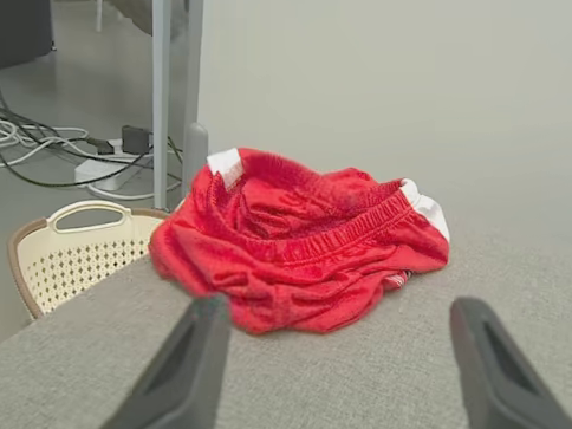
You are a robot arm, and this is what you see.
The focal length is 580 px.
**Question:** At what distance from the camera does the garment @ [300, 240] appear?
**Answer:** The garment @ [300, 240] is at a depth of 0.369 meters.

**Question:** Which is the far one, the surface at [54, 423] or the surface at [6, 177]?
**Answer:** Between the surface at [54, 423] and the surface at [6, 177], the more distant from the lens is the surface at [6, 177].

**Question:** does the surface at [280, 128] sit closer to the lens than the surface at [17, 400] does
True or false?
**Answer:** False

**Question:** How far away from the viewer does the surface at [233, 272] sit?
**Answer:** The surface at [233, 272] lies at roughly 0.338 meters from the camera.

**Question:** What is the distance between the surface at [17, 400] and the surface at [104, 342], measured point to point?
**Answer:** The distance separating the surface at [17, 400] and the surface at [104, 342] is roughly 0.052 meters.

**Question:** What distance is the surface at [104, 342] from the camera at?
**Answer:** Along the camera's viewing axis, the surface at [104, 342] is 0.317 meters out.

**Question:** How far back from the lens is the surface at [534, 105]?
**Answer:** The camera's distance to the surface at [534, 105] comes out to 0.738 meters.

